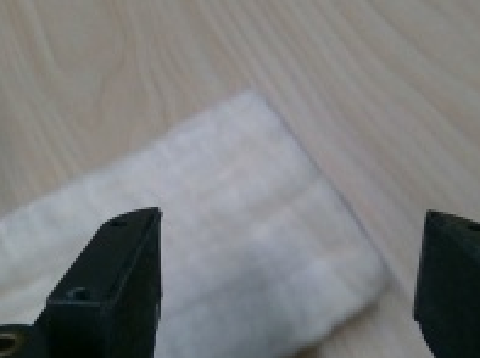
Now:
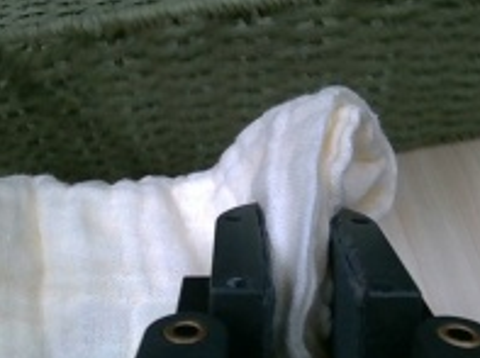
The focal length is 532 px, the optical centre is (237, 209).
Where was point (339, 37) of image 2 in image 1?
out of view
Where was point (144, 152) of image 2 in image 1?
out of view
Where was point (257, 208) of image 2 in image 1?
on the gripper
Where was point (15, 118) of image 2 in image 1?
out of view
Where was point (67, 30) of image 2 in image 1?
out of view
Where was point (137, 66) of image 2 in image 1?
out of view
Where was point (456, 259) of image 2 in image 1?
out of view
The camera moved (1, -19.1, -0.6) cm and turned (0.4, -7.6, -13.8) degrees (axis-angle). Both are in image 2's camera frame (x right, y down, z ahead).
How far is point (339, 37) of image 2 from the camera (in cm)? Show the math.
In image 1: out of view, so can't triangulate
Depth ≈ 21.2 cm
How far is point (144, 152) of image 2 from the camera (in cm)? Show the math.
In image 1: out of view, so can't triangulate
Depth ≈ 25.7 cm
